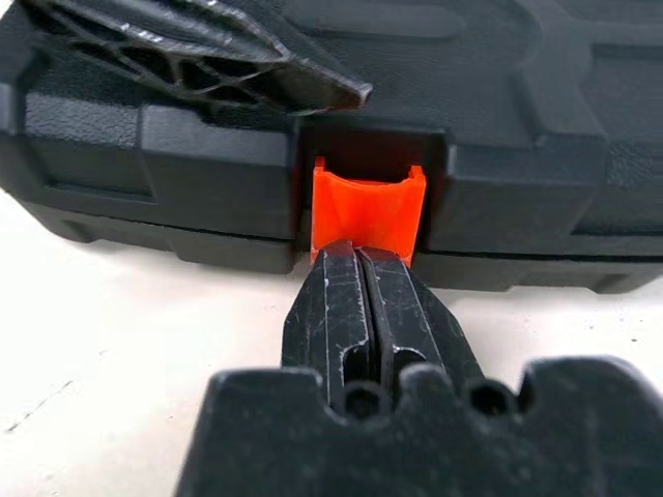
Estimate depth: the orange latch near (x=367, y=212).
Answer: 10.4 centimetres
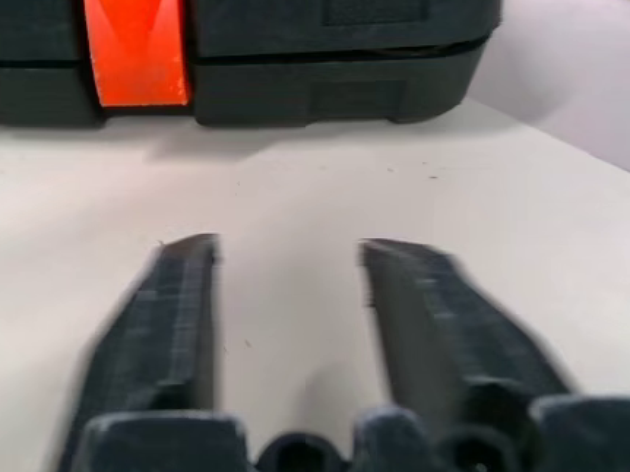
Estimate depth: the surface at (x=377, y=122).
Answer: 21.5 centimetres
